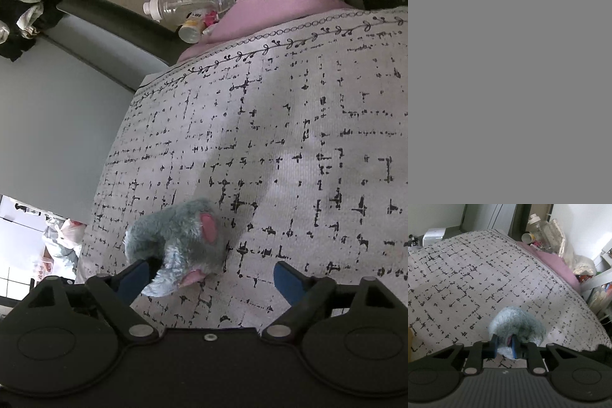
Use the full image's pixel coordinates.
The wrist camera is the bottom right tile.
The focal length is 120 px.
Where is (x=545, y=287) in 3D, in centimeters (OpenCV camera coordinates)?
(10.4, -5.6, 32.7)

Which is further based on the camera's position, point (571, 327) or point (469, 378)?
point (571, 327)

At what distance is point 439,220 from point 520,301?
128.8 centimetres

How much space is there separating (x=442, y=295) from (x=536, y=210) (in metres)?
0.65

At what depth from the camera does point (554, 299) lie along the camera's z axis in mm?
320

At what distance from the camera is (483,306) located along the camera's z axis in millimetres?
225

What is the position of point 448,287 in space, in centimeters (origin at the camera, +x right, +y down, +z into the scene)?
(-12.6, -3.9, 21.3)

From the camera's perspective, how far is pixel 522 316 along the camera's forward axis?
15.3 cm

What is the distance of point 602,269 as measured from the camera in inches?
24.00

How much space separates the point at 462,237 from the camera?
0.31 m

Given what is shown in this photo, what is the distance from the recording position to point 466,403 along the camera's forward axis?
0.03 metres

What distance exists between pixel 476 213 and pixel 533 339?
4.361ft

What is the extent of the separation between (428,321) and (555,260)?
509mm

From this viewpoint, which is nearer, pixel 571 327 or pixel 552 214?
pixel 571 327

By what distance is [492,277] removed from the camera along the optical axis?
0.27m

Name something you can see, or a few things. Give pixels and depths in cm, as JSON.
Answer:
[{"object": "bed", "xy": [456, 279], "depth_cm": 22.9}, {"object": "soft toy", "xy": [517, 323], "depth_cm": 14.8}]

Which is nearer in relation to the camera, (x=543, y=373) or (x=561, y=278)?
(x=543, y=373)

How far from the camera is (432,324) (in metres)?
0.17
